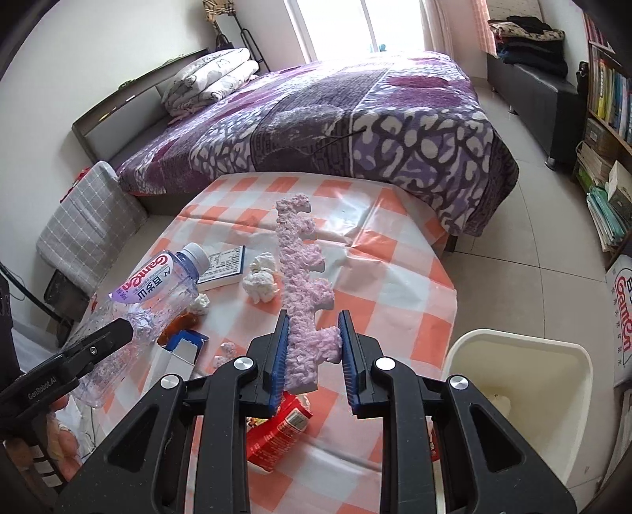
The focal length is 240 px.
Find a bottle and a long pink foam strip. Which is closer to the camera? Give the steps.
Bottle: pixel (163, 286), depth ≈ 16.4 cm
Long pink foam strip: pixel (310, 346), depth ≈ 10.2 cm
Compare the depths: 10.2 < 16.4
Answer: long pink foam strip
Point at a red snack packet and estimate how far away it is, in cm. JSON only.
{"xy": [268, 441], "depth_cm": 17.2}
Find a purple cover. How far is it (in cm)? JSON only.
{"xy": [405, 122], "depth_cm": 38.0}
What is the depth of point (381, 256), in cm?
32.1
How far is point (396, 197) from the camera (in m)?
0.397
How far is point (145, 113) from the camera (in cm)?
130.6
